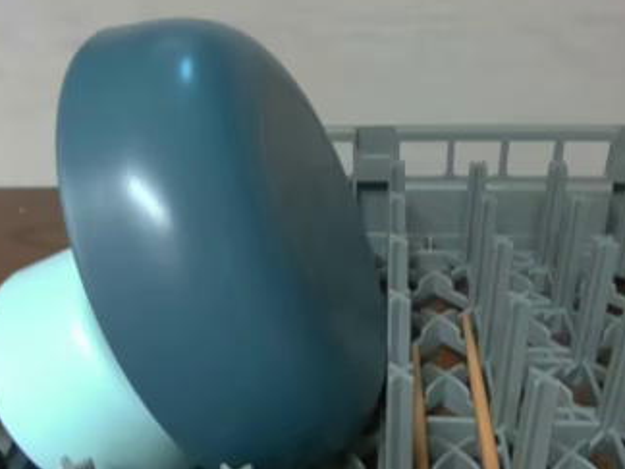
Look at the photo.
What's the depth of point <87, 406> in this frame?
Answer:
~226 mm
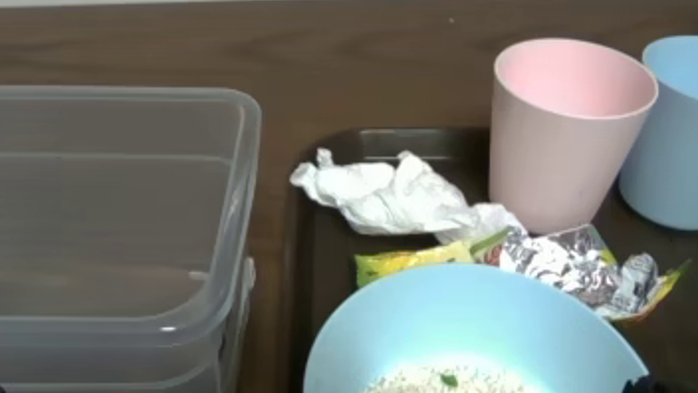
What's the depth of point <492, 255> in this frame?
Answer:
~309 mm
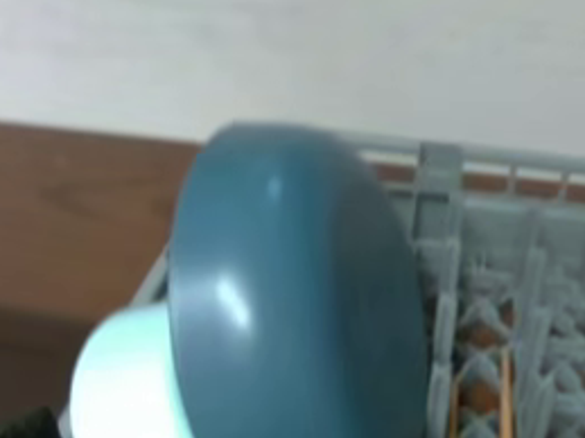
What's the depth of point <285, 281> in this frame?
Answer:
~280 mm
